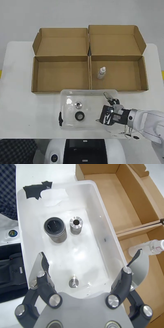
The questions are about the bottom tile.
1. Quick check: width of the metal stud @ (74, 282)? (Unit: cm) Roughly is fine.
3 cm
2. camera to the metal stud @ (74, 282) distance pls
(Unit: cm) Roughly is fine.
23 cm
